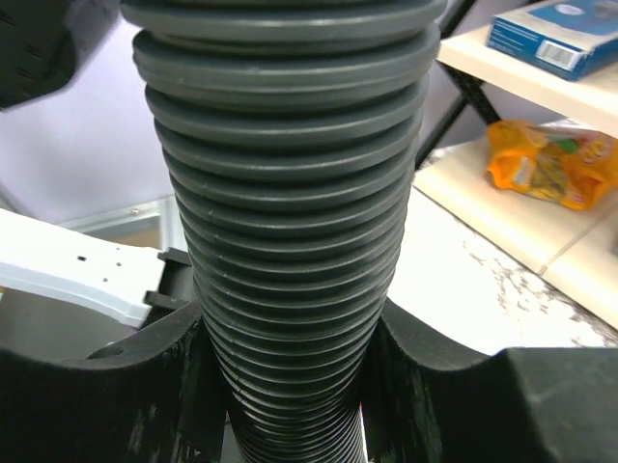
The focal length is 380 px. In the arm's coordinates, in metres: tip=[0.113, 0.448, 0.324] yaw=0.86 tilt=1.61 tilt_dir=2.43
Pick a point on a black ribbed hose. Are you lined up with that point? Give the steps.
Black ribbed hose: pixel (286, 101)
Going straight down, the gripper lands at: (322, 461)
Error right in the picture ≈ 0.008 m (as if seen from straight overhead; perspective puts the point's pixel left of the landing spot)
Error up in the picture ≈ -0.038 m (as if seen from straight overhead; perspective puts the point's pixel above the landing spot)
Picture right, in the arm's axes = (cos(yaw), sin(yaw)) = (cos(0.86), sin(0.86)) = (0.652, 0.758)
Picture up, in the arm's axes = (-sin(yaw), cos(yaw)) = (-0.758, 0.652)
Move = error right * picture right + error up * picture up = 0.008 * (0.652, 0.758) + (-0.038) * (-0.758, 0.652) = (0.034, -0.019) m
Goal = tip + move = (0.113, 0.448) + (0.034, -0.019) = (0.147, 0.429) m
Length of the move = sqrt(0.034^2 + (-0.019)^2) = 0.039 m
Lined up (within 0.02 m)? 0.039 >= 0.02, so no
